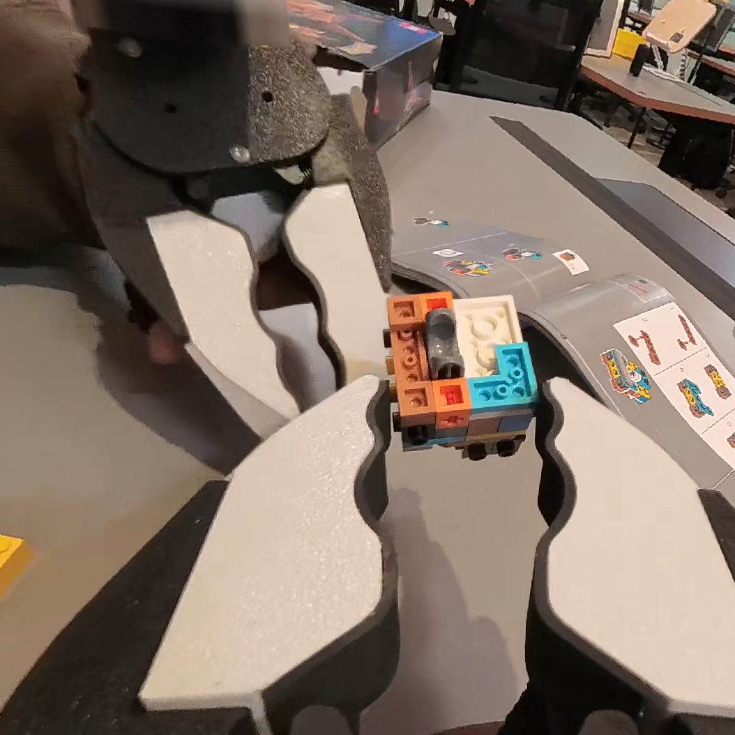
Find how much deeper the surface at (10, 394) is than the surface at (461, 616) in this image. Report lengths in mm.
64 millimeters
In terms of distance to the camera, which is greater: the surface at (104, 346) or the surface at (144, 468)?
the surface at (104, 346)
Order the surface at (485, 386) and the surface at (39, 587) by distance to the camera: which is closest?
the surface at (485, 386)
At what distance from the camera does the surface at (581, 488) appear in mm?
87 millimeters
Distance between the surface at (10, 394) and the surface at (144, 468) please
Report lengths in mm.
65 millimeters
